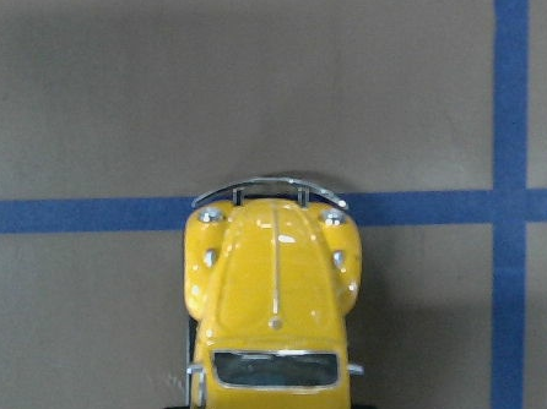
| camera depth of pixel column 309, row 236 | 147 mm. |
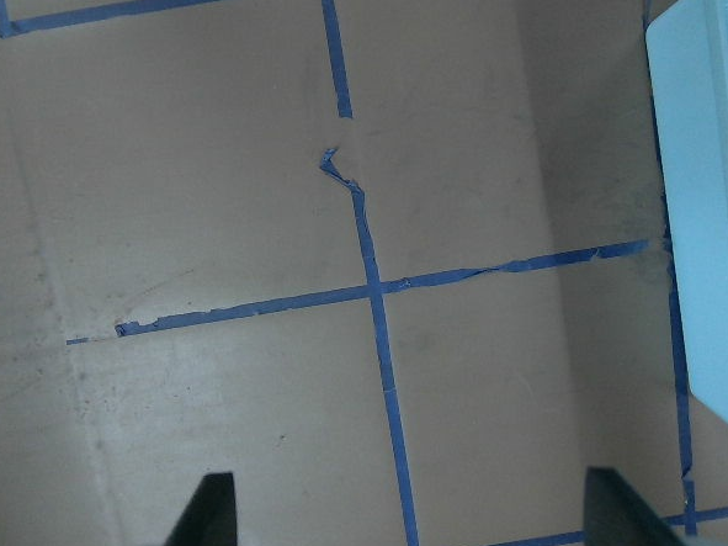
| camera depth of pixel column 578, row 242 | 451 mm. |
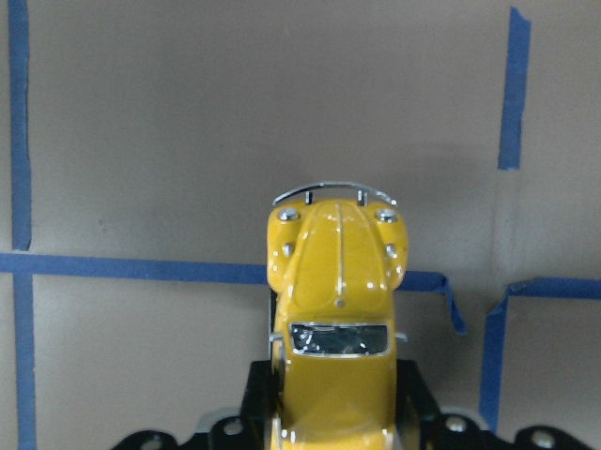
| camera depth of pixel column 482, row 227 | 213 mm. |
